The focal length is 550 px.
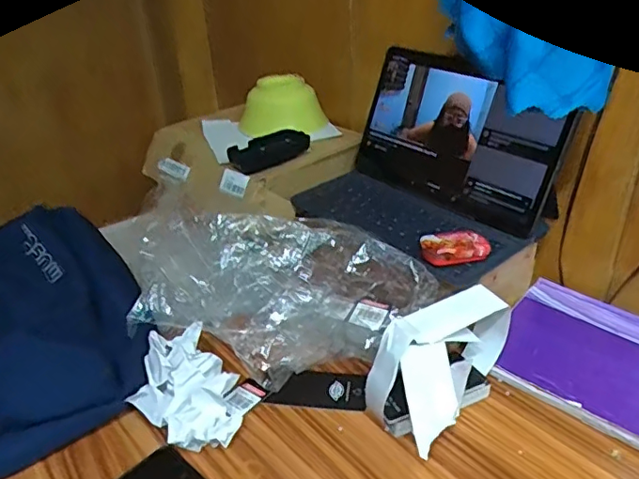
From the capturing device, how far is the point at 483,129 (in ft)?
2.058

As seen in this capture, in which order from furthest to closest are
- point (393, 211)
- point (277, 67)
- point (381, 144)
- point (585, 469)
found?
point (277, 67)
point (381, 144)
point (393, 211)
point (585, 469)

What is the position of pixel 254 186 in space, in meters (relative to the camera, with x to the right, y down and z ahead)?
(-0.082, -0.066, 0.685)

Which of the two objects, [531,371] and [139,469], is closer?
[139,469]

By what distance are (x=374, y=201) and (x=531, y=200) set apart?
18.6 centimetres

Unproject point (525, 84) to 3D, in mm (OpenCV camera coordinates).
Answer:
(175, -132, 465)

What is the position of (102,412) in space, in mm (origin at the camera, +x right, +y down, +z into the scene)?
(-208, 167, 526)

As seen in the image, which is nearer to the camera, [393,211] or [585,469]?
[585,469]

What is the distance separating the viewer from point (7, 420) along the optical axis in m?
0.488

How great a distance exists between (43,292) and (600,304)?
63.1 centimetres

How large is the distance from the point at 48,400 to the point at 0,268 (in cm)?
18.5

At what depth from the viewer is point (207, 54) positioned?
113.9 centimetres

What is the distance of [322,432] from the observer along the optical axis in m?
0.518

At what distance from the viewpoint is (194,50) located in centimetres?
111.2

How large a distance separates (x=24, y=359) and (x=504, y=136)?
538 millimetres

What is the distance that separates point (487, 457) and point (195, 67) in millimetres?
935

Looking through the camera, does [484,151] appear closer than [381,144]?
Yes

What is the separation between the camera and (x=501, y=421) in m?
0.522

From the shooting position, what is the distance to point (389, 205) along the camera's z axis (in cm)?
67.3

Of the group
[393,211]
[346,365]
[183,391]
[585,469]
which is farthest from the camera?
[393,211]

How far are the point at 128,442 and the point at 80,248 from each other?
25.1cm

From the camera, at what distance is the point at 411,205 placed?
671 mm

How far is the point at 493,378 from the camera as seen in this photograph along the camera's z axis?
56.3cm
